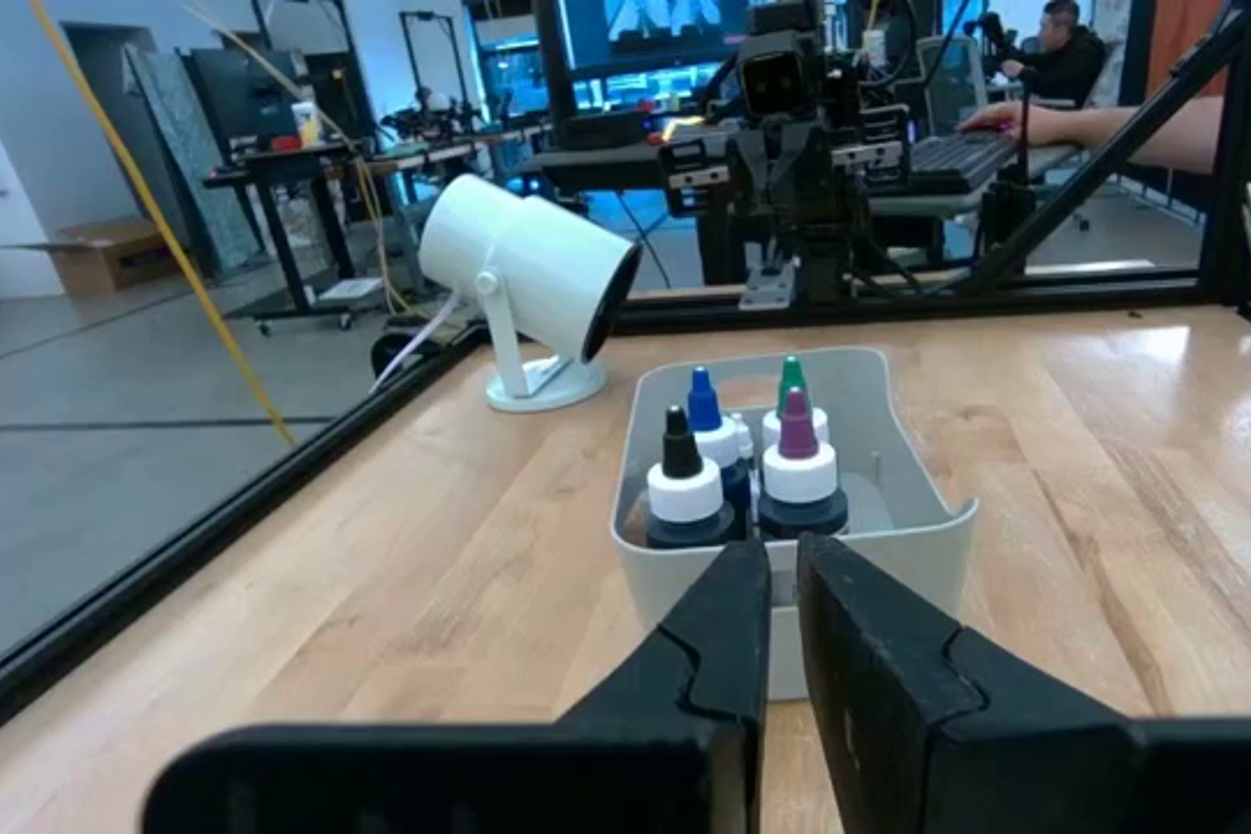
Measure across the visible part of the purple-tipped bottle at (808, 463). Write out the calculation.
Physical size ≈ 2.8 cm
Opposite edges: (763, 463), (837, 463)
Size in pixels = 837 - 763 = 74 px
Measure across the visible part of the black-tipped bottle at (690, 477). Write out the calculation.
Physical size ≈ 4.3 cm
Opposite edges: (690, 432), (690, 547)
Size in pixels = 547 - 432 = 115 px
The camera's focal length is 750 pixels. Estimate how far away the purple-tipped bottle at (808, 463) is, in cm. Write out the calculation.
Depth = focal length * physical size / size in pixels = 750 * 2.8 / 74 = 28.4 cm
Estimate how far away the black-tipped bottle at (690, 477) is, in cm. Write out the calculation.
Depth = focal length * physical size / size in pixels = 750 * 4.3 / 115 = 28.0 cm
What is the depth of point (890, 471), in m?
0.415
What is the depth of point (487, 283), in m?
0.583
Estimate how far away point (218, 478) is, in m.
2.456
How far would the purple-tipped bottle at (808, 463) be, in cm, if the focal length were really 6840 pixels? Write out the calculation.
Depth = focal length * physical size / size in pixels = 6840 * 2.8 / 74 = 258.8 cm
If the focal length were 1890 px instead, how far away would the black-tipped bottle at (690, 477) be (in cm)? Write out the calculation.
Depth = focal length * physical size / size in pixels = 1890 * 4.3 / 115 = 70.7 cm
